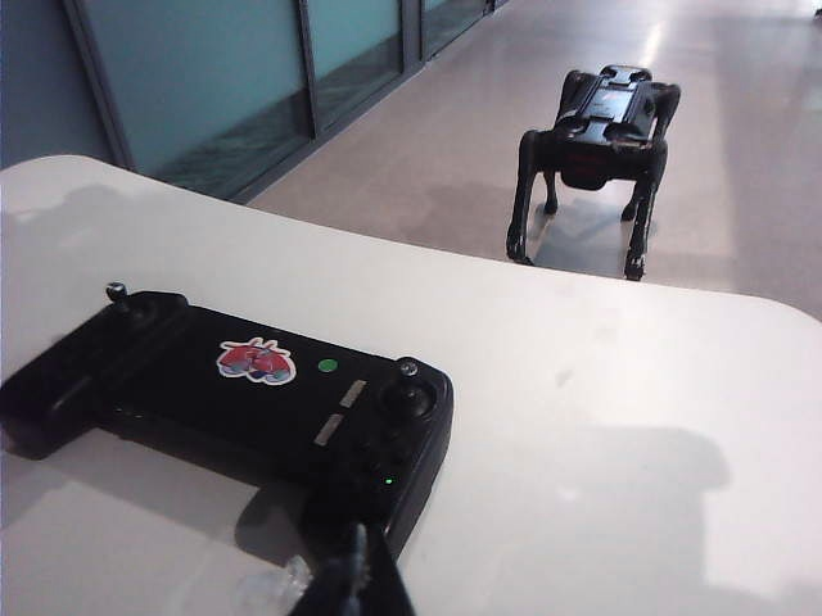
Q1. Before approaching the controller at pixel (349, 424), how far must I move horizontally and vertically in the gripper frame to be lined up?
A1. Shift 26 millimeters to the left and 107 millimeters down.

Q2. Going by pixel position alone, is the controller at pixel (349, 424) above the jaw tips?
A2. Yes.

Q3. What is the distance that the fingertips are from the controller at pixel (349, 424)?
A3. Distance is 178 millimeters.

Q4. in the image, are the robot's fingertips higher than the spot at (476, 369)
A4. No.

